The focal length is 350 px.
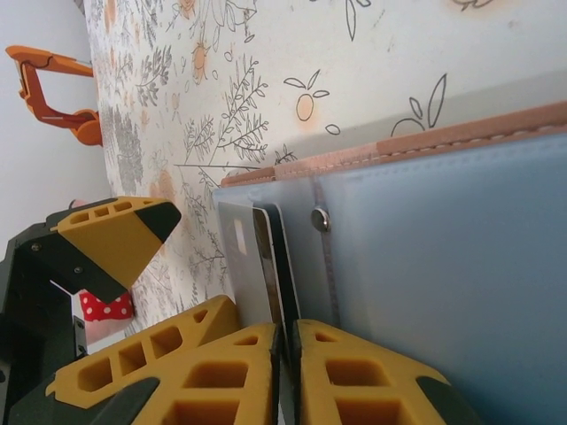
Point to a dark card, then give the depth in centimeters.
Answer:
(285, 257), 10.1 centimeters

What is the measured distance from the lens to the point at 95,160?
0.625m

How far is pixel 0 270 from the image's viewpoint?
0.170m

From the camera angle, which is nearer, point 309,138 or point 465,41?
point 465,41

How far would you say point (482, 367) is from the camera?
6.3 centimetres

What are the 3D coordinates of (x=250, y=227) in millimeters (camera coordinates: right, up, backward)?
(-11, -5, -110)

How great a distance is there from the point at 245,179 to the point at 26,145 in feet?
1.946

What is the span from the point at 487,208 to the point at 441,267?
0.047 ft

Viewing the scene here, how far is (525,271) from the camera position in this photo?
5.4cm

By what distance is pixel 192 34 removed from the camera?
17.3 centimetres

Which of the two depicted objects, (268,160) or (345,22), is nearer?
(345,22)

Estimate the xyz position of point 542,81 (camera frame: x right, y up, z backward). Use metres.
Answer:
(0.041, 0.021, -0.054)

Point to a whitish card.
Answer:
(241,266)

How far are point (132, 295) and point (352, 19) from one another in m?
0.524

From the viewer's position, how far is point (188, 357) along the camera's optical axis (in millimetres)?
71

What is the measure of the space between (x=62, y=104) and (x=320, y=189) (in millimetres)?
651

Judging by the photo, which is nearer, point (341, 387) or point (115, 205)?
point (341, 387)

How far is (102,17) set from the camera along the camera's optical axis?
1.276 ft

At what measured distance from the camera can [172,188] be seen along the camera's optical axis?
244 mm
